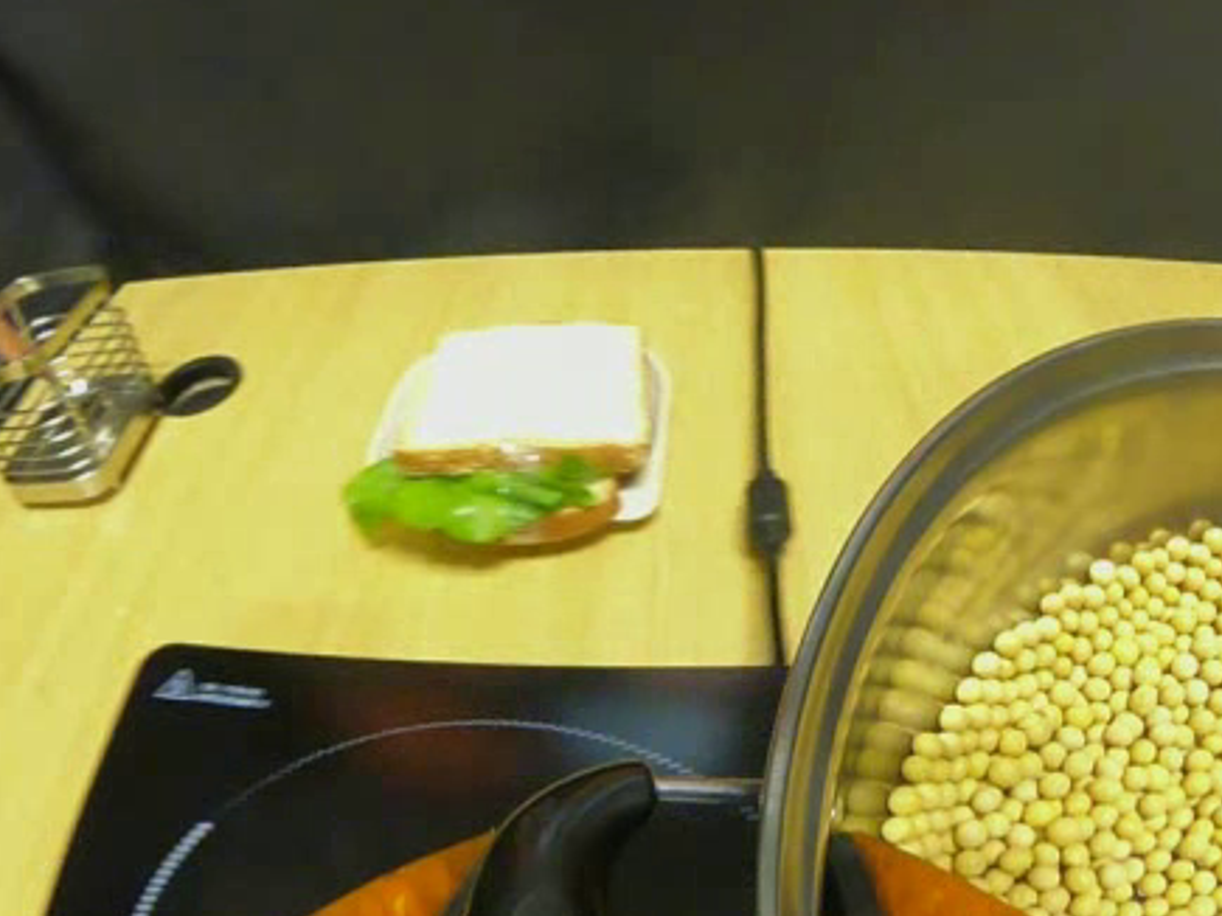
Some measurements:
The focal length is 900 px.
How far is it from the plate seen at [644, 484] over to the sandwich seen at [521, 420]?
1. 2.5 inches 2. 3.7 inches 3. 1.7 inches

1

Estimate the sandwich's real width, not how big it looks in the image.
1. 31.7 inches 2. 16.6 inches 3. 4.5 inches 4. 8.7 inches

3

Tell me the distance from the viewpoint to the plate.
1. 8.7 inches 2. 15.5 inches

2

